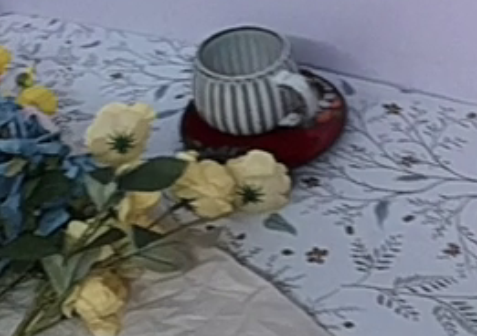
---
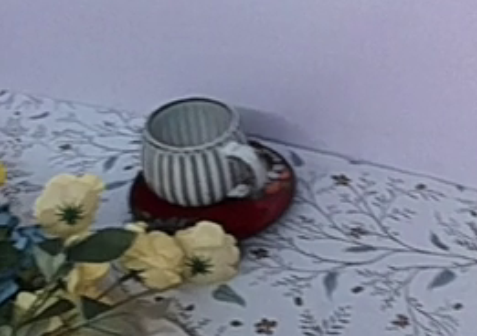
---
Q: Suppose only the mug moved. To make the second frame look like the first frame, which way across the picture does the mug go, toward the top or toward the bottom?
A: Toward the top.
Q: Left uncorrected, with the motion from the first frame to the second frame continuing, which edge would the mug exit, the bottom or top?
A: Bottom.
